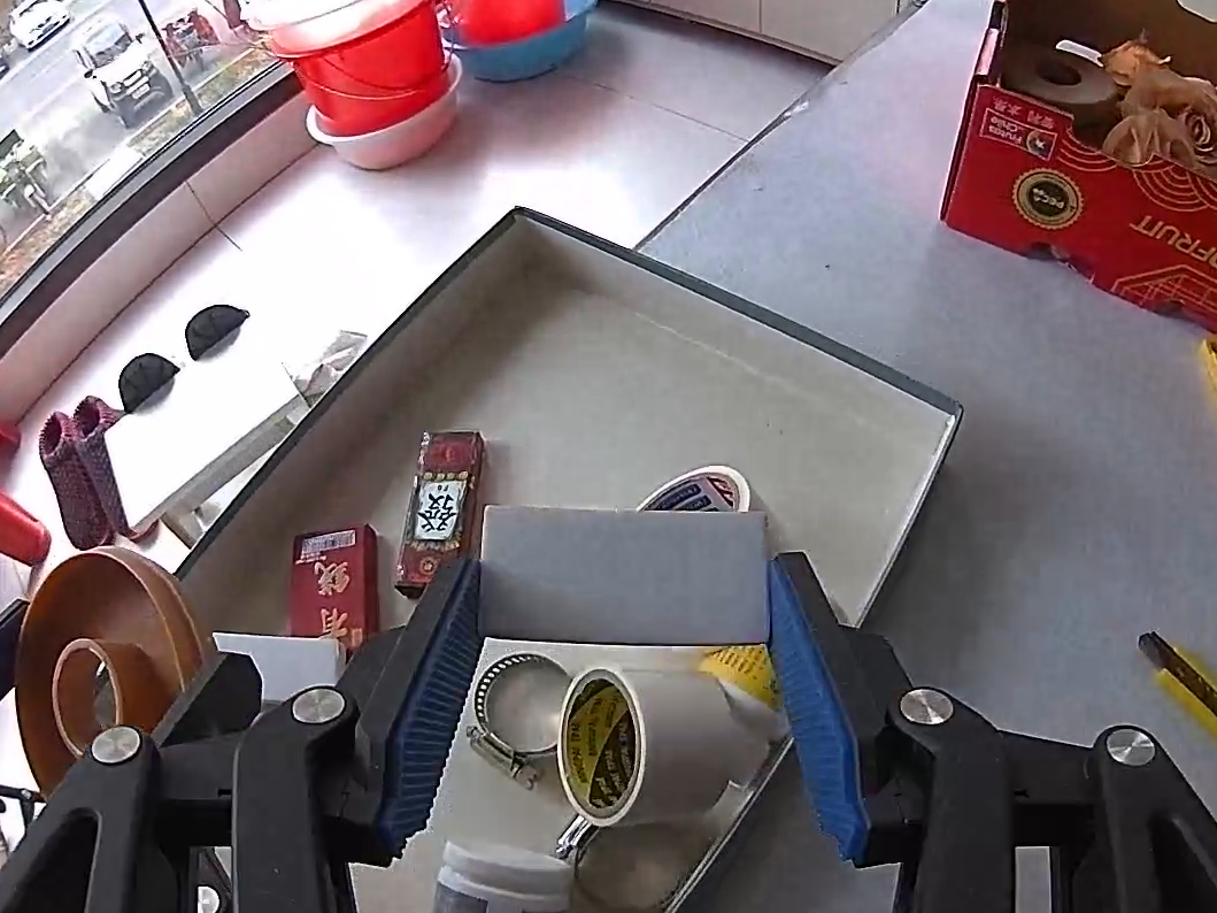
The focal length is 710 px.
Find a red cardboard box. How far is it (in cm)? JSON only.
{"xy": [1181, 224], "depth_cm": 23.9}
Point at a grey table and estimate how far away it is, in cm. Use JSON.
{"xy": [1078, 466], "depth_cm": 24.8}
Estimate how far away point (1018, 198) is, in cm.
28.8
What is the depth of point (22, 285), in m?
1.011
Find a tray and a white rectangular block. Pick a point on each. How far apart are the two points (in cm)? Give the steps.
Tray: pixel (733, 316), depth ~ 27.1 cm
White rectangular block: pixel (624, 575), depth ~ 12.0 cm
Offset in the image plane ~ 7.3 cm
Depth offset = 27.1 - 12.0 = 15.1 cm
Total distance = sqrt(offset in the image plane**2 + depth offset**2) = sqrt(7.3**2 + 15.1**2) = 16.8 cm
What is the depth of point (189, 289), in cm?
119.0
